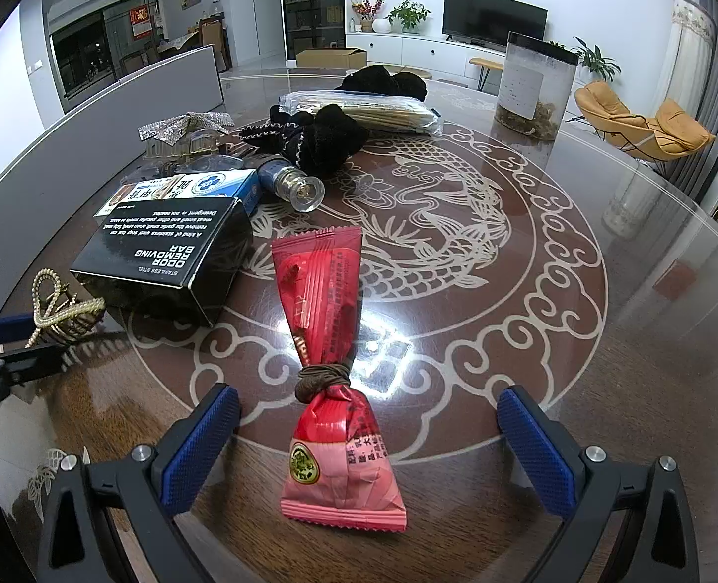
- Would you say the surface at (326, 403) sits under 40 mm away from the camera?
= no
- depth of the surface at (343, 325)
Give it in mm. Number only.
= 117
- Let me know the depth of the surface at (603, 155). Give it in mm. Number only.
= 296
- Check which of the surface at (358, 40) and the surface at (426, 538) is farther from the camera.
= surface at (358, 40)
- What depth does the camera see the surface at (446, 75) at? Give it in mm. Number only.
= 2278
- How far from the camera would you say the surface at (168, 225) is? Give it in mm. Number only.
= 140
